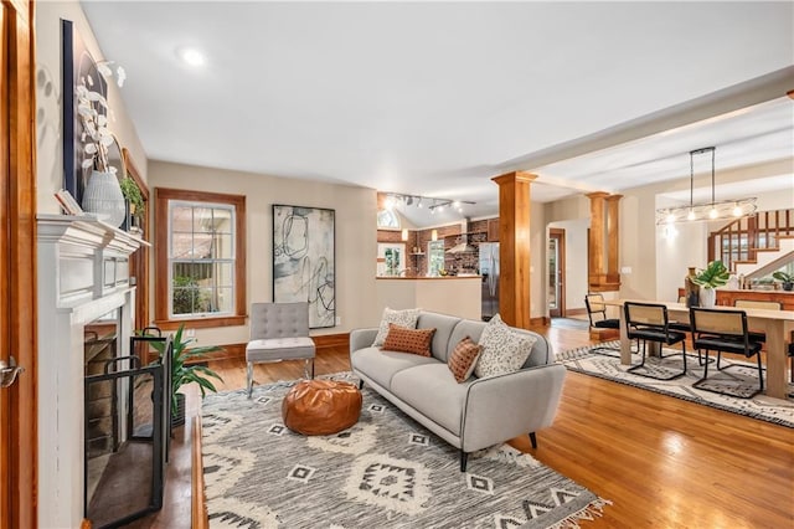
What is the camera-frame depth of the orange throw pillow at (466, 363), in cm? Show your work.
Edge pixels: (471, 339), (455, 379)
True size across the line of sight ~ 29.4 cm
Size in the image = sqrt((471 - 455)**2 + (379 - 339)**2) = 43 px
Focal length ~ 370 px
Distance = focal length * true size / size in the image = 370 * 29.4 / 43 = 253.0 cm
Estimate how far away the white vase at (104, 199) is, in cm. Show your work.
Edge pixels: (109, 170), (109, 224)
True size across the line of sight ~ 25.8 cm
Size in the image = 224 - 170 = 54 px
Distance = focal length * true size / size in the image = 370 * 25.8 / 54 = 176.8 cm
